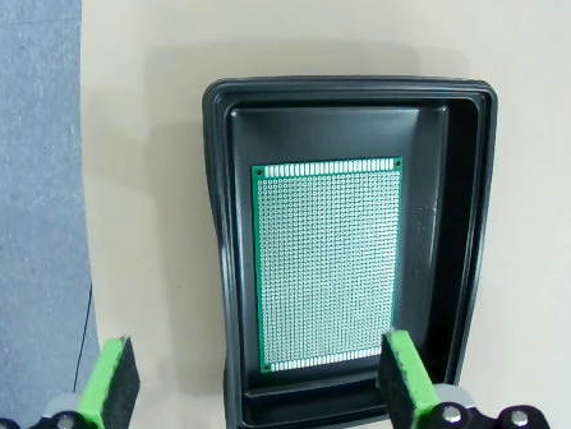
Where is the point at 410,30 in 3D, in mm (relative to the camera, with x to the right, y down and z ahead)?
(66, -95, 220)

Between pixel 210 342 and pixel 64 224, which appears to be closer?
pixel 210 342

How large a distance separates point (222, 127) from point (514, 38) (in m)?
0.18

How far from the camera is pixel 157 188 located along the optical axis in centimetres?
21.4

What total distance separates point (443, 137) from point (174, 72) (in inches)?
5.58

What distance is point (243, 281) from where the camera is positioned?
0.23m

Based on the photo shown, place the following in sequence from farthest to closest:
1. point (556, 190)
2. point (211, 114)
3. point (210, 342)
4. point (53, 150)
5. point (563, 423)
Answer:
point (53, 150)
point (563, 423)
point (556, 190)
point (210, 342)
point (211, 114)

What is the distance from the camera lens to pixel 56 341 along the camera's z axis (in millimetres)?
1146

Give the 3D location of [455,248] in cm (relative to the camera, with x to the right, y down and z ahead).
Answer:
(9.2, 1.8, 23.7)

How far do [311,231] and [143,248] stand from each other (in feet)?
0.28

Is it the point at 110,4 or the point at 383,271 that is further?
the point at 383,271

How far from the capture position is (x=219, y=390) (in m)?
0.25

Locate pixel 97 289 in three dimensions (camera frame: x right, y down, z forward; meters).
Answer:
(-0.096, 0.039, 0.222)

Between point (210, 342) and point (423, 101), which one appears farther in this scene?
point (210, 342)

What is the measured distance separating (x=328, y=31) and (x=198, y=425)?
0.24 meters

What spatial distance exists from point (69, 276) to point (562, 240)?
112.1 cm

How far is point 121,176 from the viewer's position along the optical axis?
0.21 meters

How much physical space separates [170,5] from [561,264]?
0.30 meters

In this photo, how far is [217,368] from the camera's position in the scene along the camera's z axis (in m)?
0.25

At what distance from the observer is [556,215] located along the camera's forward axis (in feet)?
0.91

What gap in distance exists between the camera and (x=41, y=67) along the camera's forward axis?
94.1 centimetres

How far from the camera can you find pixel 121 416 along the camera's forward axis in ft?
0.39

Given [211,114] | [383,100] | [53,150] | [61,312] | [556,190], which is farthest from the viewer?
[61,312]
